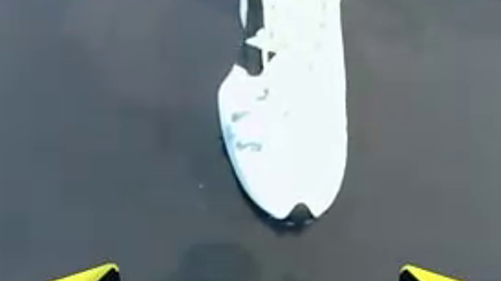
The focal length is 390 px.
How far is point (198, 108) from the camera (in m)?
0.363
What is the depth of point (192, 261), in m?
0.315
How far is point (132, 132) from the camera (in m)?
0.349
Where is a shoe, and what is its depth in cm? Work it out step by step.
Position in the image: (282, 95)
Opposite edges: (238, 63), (343, 59)
Size in pixels = sqrt((343 - 238)**2 + (63 - 59)**2) = 105 px
Physical size ~ 8.7 cm
Depth = focal length * physical size / size in pixels = 390 * 8.7 / 105 = 32.3 cm
